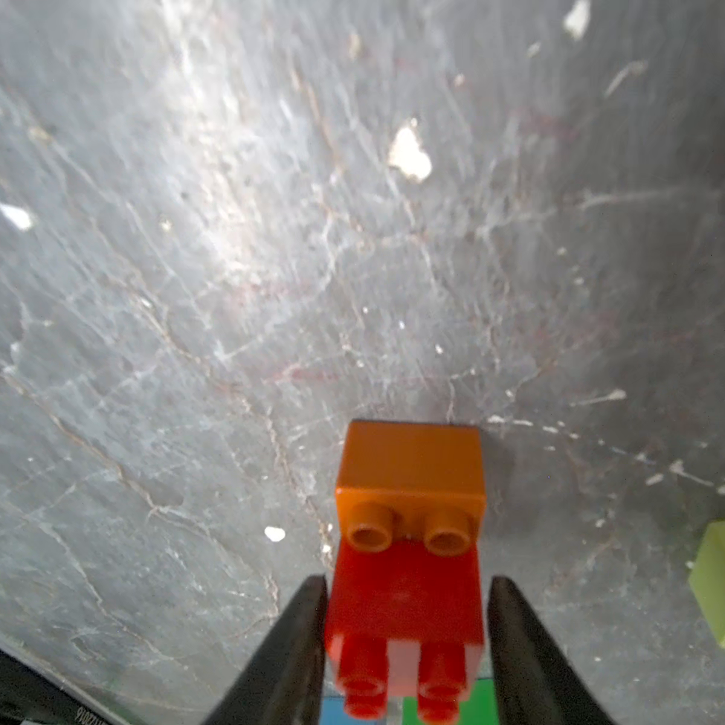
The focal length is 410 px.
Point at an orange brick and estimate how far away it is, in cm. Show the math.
Pixel: (408, 489)
Edges: (336, 485), (484, 491)
Span in pixels = √((484 − 336)² + (491 − 485)²) = 148 px
Real span ≈ 3.1 cm
Distance from the camera = focal length × real span / span in pixels = 410 × 3.1 / 148 = 8.6 cm
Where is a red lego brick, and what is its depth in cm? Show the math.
Pixel: (405, 612)
Edges: (325, 626), (483, 637)
Span in pixels = √((483 − 325)² + (637 − 626)²) = 158 px
Real span ≈ 3.1 cm
Distance from the camera = focal length × real span / span in pixels = 410 × 3.1 / 158 = 8.0 cm
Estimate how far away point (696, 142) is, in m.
0.062
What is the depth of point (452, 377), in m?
0.090
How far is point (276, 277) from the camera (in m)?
0.078
